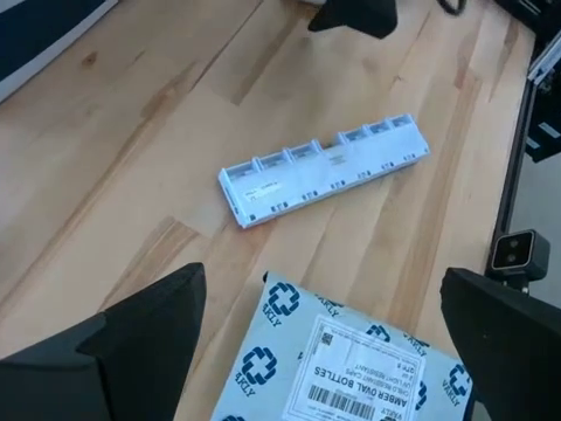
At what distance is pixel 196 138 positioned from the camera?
1.157 feet

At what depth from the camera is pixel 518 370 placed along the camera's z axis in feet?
0.24

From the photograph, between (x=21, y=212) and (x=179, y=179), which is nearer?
(x=21, y=212)

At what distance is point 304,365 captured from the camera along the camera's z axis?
27.8cm

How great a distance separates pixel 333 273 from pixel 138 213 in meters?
0.18

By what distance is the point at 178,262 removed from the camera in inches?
12.33

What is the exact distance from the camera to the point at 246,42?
40.7 centimetres

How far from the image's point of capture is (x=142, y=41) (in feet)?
1.20

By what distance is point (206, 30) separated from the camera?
1.291ft

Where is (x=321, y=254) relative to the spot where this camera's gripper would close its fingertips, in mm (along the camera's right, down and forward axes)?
(27, 22, 251)

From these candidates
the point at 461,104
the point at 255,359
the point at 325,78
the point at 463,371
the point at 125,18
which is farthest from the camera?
the point at 461,104

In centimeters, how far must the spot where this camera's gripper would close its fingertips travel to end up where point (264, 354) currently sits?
18.6

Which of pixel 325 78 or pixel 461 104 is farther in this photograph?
pixel 461 104

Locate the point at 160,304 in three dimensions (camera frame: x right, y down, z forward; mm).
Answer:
(-24, 19, 78)

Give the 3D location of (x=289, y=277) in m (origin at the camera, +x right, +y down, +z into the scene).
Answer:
(0.008, 0.061, 0.341)

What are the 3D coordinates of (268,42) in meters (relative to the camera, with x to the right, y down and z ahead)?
(-0.013, -0.184, 0.417)

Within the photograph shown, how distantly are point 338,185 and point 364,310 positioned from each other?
121 millimetres

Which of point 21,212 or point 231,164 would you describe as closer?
point 21,212

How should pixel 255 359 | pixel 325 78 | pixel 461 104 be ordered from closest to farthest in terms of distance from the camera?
pixel 255 359
pixel 325 78
pixel 461 104

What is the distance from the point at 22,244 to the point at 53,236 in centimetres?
2.0

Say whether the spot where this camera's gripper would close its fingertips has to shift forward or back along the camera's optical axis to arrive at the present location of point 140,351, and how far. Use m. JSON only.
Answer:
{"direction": "back", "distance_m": 0.040}

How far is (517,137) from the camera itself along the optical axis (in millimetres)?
521

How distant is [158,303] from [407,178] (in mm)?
391

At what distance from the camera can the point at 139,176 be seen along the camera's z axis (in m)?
0.32

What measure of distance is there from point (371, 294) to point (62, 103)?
0.32 meters

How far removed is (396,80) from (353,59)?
0.06 metres

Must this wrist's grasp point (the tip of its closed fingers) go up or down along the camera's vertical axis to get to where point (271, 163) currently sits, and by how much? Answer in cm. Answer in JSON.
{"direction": "up", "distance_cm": 6.3}
